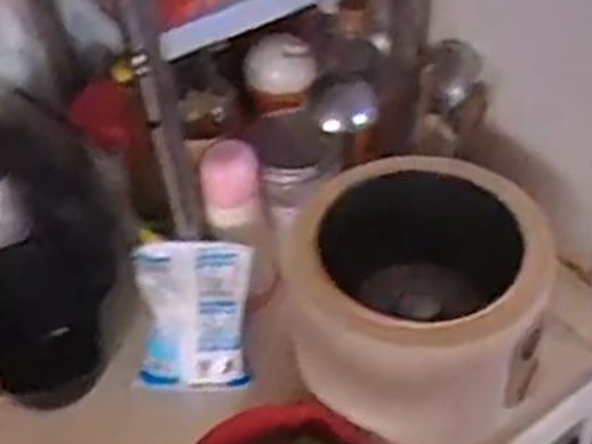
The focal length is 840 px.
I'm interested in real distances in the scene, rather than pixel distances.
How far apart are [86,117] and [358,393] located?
383 mm

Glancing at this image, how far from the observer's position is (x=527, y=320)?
613 millimetres

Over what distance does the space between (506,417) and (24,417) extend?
0.428 meters

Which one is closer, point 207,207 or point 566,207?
point 207,207

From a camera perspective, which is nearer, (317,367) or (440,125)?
(317,367)

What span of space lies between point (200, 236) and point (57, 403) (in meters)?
0.208

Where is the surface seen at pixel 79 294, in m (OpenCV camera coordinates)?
(-0.199, 0.067, 0.786)

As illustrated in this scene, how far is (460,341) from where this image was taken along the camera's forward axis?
603mm

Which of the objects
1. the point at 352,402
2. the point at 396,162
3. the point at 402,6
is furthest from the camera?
the point at 402,6

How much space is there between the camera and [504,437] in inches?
27.90

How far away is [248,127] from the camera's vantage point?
0.826 metres

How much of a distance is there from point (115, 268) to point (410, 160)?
0.289m

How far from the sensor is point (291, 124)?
32.75 inches

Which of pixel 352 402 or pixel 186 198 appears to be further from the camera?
pixel 186 198

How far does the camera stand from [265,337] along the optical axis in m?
0.853

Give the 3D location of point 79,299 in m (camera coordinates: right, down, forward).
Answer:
(-0.199, 0.071, 0.787)

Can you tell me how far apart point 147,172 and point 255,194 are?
97 mm

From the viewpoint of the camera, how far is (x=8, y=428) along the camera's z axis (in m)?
0.762

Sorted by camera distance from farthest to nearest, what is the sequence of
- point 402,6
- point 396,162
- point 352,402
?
point 402,6, point 396,162, point 352,402

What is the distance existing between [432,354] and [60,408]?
1.228ft

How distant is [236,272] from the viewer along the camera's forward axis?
752mm

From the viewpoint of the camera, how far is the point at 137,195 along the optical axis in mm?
786

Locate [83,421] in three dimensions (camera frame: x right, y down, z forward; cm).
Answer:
(-19.6, 18.5, 79.2)
